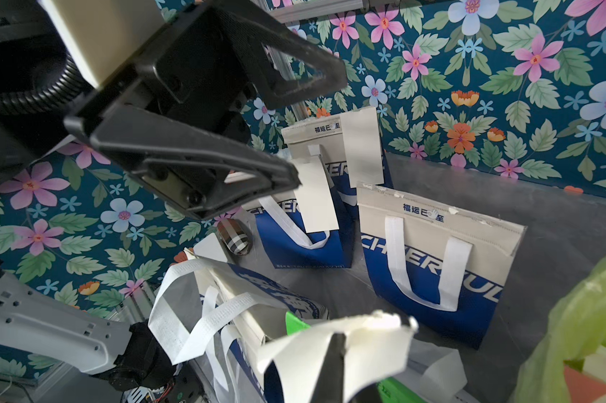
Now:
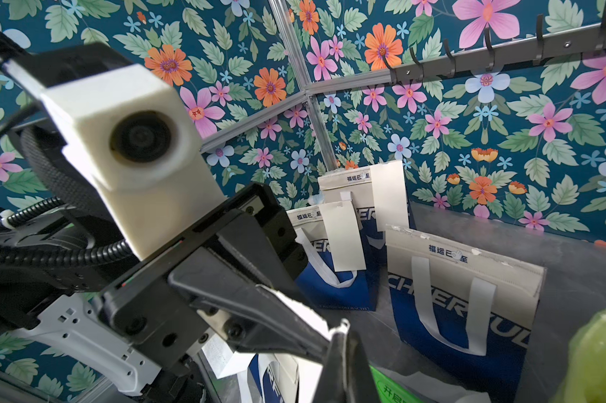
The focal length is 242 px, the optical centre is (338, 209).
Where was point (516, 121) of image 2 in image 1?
[501, 58]
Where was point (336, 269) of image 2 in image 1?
[308, 230]
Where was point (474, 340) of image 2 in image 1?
[446, 296]
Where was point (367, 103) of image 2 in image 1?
[336, 36]
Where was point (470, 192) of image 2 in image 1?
[448, 140]
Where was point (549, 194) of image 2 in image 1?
[527, 141]
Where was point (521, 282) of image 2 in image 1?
[499, 241]
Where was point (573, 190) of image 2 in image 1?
[552, 135]
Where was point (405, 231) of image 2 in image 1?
[378, 190]
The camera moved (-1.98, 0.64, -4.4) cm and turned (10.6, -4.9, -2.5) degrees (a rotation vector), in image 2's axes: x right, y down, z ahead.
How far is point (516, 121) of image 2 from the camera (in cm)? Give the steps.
In image 1: (501, 58)
Lens distortion: small, but non-square pixels can throw off triangulation
Depth by eye ~ 53.1 cm
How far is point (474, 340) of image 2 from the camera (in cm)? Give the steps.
In image 1: (446, 296)
Lens distortion: small, but non-square pixels can throw off triangulation
Depth by eye ~ 33.5 cm
